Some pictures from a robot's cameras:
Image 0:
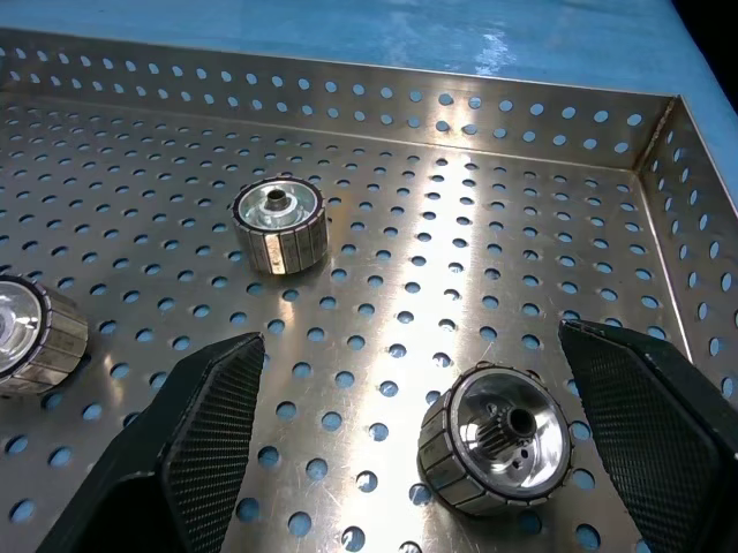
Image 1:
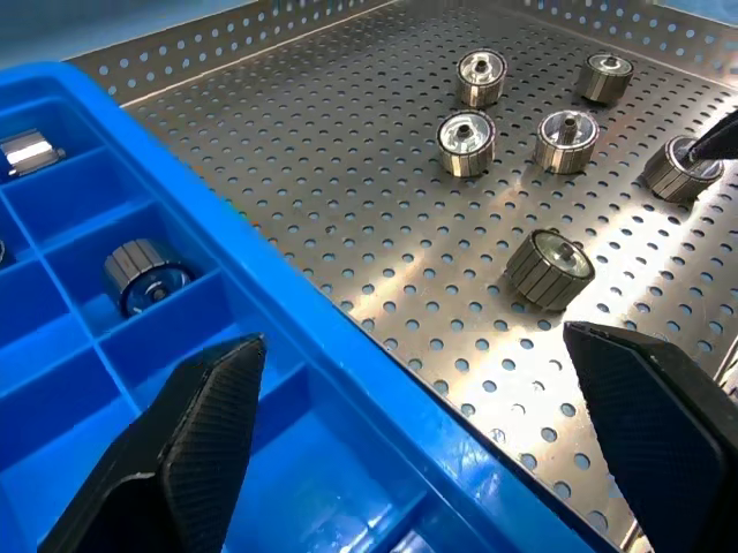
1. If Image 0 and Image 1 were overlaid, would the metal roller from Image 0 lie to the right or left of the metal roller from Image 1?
left
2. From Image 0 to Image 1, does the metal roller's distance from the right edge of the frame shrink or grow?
shrink
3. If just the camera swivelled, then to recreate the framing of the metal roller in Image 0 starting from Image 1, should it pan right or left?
right
